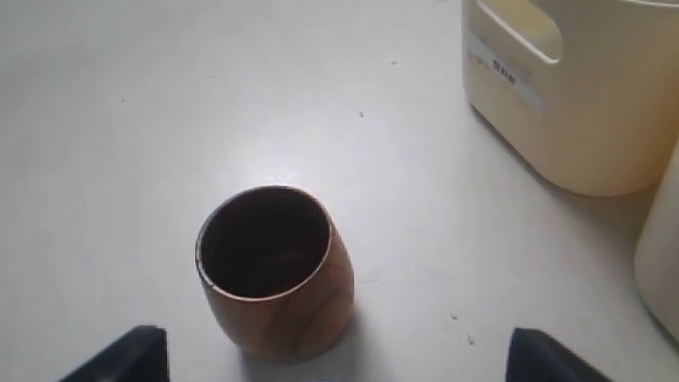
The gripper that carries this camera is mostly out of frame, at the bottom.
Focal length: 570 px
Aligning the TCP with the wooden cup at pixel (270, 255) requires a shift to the left.
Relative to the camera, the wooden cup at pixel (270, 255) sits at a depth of 31 cm.
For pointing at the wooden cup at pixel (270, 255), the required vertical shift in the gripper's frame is down.
